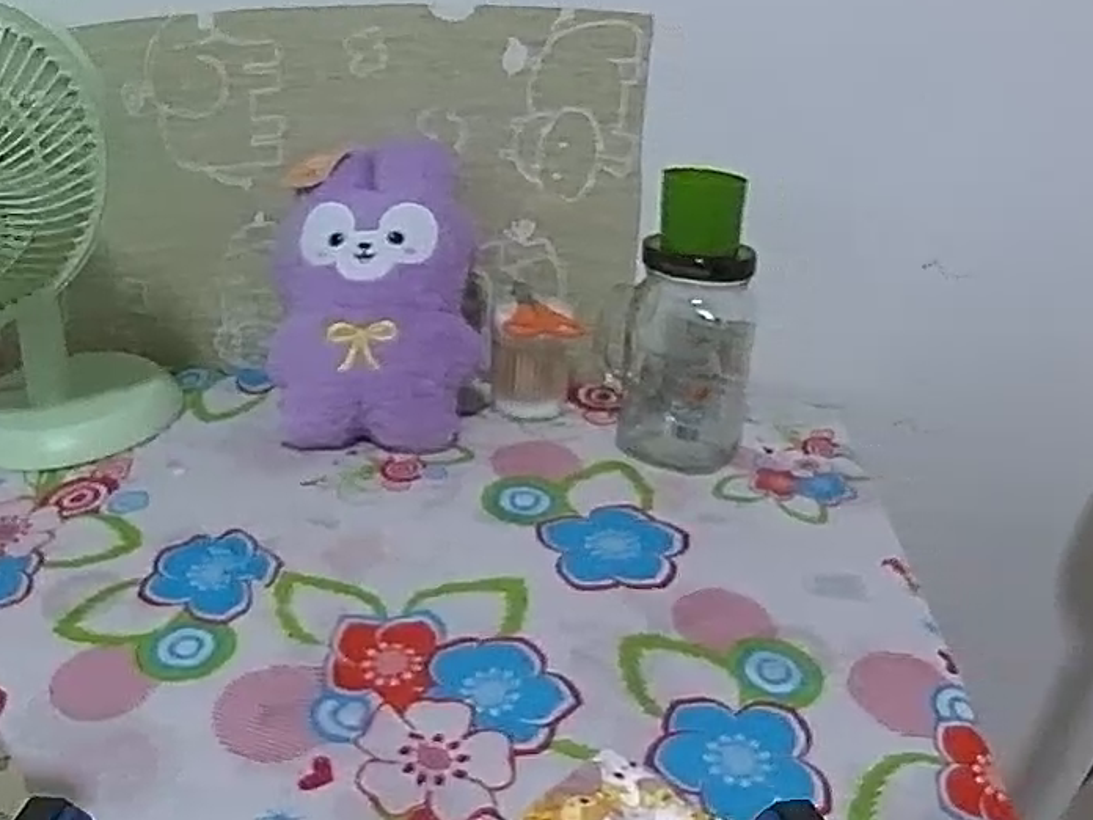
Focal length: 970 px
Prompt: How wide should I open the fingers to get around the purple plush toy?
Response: 4.8 in

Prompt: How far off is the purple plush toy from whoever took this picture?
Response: 23.9 in

